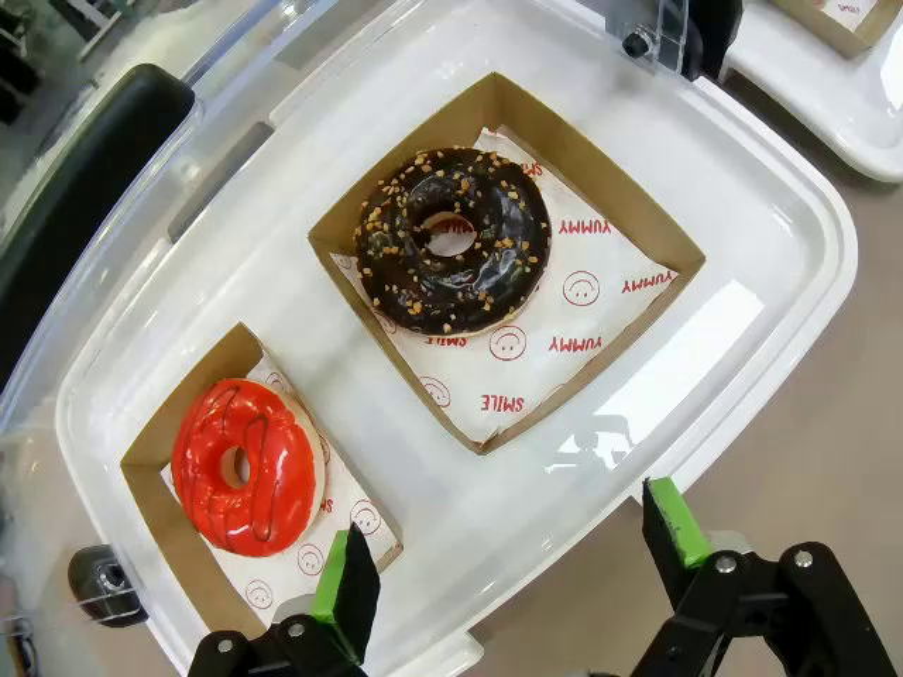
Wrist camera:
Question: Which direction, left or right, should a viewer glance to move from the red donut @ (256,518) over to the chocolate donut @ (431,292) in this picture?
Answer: right

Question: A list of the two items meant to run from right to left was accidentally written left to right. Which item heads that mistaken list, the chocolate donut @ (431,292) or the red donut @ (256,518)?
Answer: the red donut

